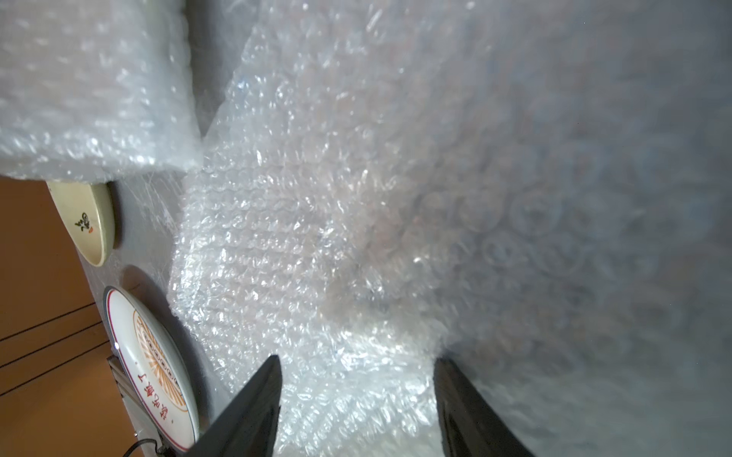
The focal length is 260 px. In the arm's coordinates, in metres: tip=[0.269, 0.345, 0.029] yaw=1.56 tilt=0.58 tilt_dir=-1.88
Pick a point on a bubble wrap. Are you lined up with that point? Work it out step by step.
Bubble wrap: pixel (458, 189)
Where the gripper would land: (381, 341)
Offset right in the image: about 0.024 m
Offset up in the image: about 0.063 m
Image right, in the arm's axes = (cos(yaw), sin(yaw)) = (cos(1.56), sin(1.56)) = (0.011, 1.000)
Image up, in the arm's axes = (-sin(yaw), cos(yaw)) = (-1.000, 0.011)
Move = offset right * image right + offset up * image up = 0.024 * (0.011, 1.000) + 0.063 * (-1.000, 0.011) = (-0.063, 0.025) m
Goal = tip + move = (0.269, 0.345) + (-0.063, 0.025) = (0.206, 0.370) m
Distance to move = sqrt((-0.063)^2 + 0.025^2) = 0.068 m
Lined up (within 0.02 m)? 0.068 >= 0.02, so no
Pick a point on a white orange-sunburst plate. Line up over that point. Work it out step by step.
White orange-sunburst plate: pixel (146, 348)
Where the gripper would land: (381, 341)
Offset right in the image: about -0.295 m
Offset up in the image: about -0.140 m
Image right, in the arm's axes = (cos(yaw), sin(yaw)) = (cos(1.56), sin(1.56)) = (0.011, 1.000)
Image up, in the arm's axes = (-sin(yaw), cos(yaw)) = (-1.000, 0.011)
Move = offset right * image right + offset up * image up = -0.295 * (0.011, 1.000) + (-0.140) * (-1.000, 0.011) = (0.137, -0.297) m
Goal = tip + move = (0.269, 0.345) + (0.137, -0.297) = (0.406, 0.048) m
Distance to move = sqrt(0.137^2 + (-0.297)^2) = 0.327 m
Already lined up (within 0.02 m)? 0.327 >= 0.02, so no
